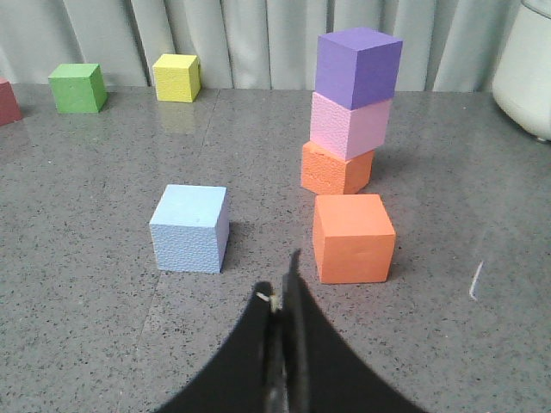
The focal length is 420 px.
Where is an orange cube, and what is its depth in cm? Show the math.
Location: (355, 234)
Opposite edges: (353, 195), (355, 282)
Size in pixels = √((355 − 353)² + (282 − 195)²) = 87 px
Actual size ≈ 8.1 cm
Depth = focal length × actual size ÷ size in pixels = 420 × 8.1 ÷ 87 = 39.1 cm
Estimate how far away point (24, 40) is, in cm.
73.0
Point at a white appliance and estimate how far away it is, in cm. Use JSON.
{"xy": [521, 86], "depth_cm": 60.5}
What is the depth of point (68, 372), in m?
0.325
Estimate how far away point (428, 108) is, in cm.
70.7
